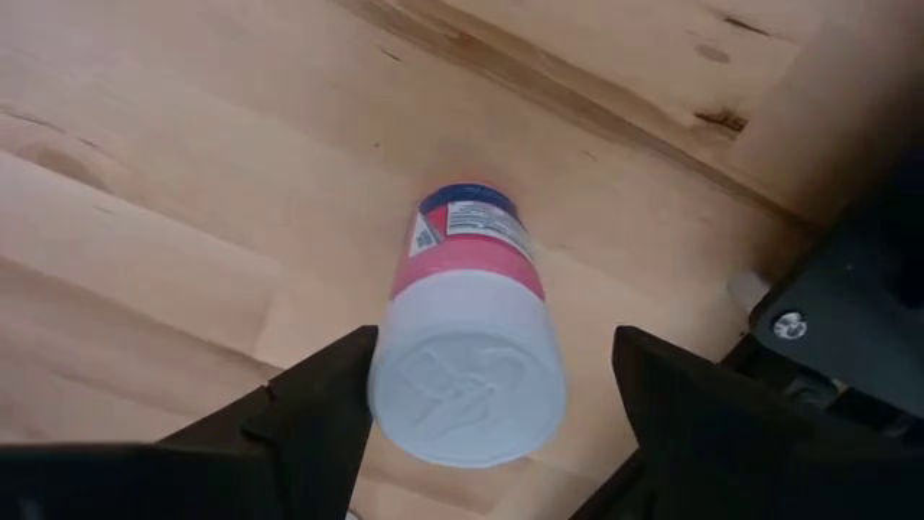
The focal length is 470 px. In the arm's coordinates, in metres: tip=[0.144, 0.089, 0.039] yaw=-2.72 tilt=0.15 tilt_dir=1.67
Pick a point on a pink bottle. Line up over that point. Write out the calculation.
Pink bottle: at (469, 325)
Going straight down, the gripper lands at: (502, 342)
Error right in the image ≈ -0.008 m
Error up in the image ≈ 0.022 m
Image right, in the arm's axes = (cos(yaw), sin(yaw)) = (cos(-2.72), sin(-2.72)) = (-0.912, -0.409)
Image up, in the arm's axes = (-sin(yaw), cos(yaw)) = (0.409, -0.912)
Move = error right · image right + error up · image up = -0.008 · (-0.912, -0.409) + 0.022 · (0.409, -0.912) = (0.016, -0.017) m
Target = tip + move = (0.144, 0.089) + (0.016, -0.017) = (0.160, 0.072) m
Distance to move = √(0.016² + (-0.017)²) = 0.023 m
Already lined up (within 0.02 m)? 0.023 ≥ 0.02, so no
